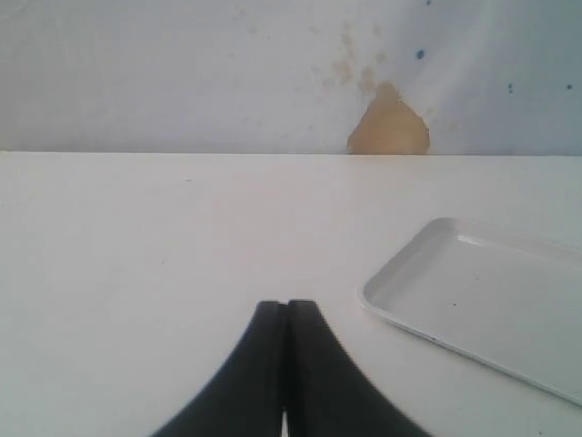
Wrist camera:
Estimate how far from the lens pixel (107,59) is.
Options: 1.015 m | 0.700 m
0.700 m
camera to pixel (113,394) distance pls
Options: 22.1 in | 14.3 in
14.3 in
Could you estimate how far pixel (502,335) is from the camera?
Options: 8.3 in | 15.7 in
15.7 in
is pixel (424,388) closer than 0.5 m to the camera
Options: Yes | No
Yes
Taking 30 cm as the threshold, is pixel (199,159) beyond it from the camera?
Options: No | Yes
Yes
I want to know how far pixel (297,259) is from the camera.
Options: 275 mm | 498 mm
498 mm
